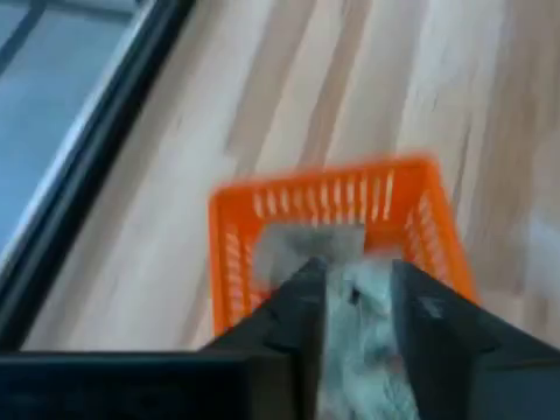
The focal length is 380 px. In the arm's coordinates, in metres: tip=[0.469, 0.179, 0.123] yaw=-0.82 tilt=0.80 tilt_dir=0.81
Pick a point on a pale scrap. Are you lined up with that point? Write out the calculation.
Pale scrap: at (359, 345)
Spot straight below the gripper: (361, 325)
Gap right in the picture ≈ -0.001 m
Gap up in the picture ≈ -0.010 m
Picture right, in the arm's axes = (cos(yaw), sin(yaw)) = (cos(-0.82), sin(-0.82)) = (0.682, -0.731)
Picture up, in the arm's axes = (-sin(yaw), cos(yaw)) = (0.731, 0.682)
Move = gap right · picture right + gap up · picture up = -0.001 · (0.682, -0.731) + (-0.010) · (0.731, 0.682) = (-0.008, -0.006) m
New position = tip + move = (0.469, 0.179) + (-0.008, -0.006) = (0.461, 0.173) m
Distance to move = √((-0.008)² + (-0.006)²) = 0.010 m
Lined up (within 0.02 m)? 0.010 < 0.02, so yes
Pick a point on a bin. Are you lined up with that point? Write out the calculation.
Bin: at (323, 197)
Spot straight below the gripper: (361, 325)
Gap right in the picture ≈ -0.018 m
Gap up in the picture ≈ 0.063 m
Picture right, in the arm's axes = (cos(yaw), sin(yaw)) = (cos(-0.82), sin(-0.82)) = (0.682, -0.731)
Picture up, in the arm's axes = (-sin(yaw), cos(yaw)) = (0.731, 0.682)
Move = gap right · picture right + gap up · picture up = -0.018 · (0.682, -0.731) + 0.063 · (0.731, 0.682) = (0.034, 0.056) m
New position = tip + move = (0.469, 0.179) + (0.034, 0.056) = (0.503, 0.235) m
Distance to move = √(0.034² + 0.056²) = 0.066 m
Lined up (within 0.02 m)? 0.066 ≥ 0.02, so no
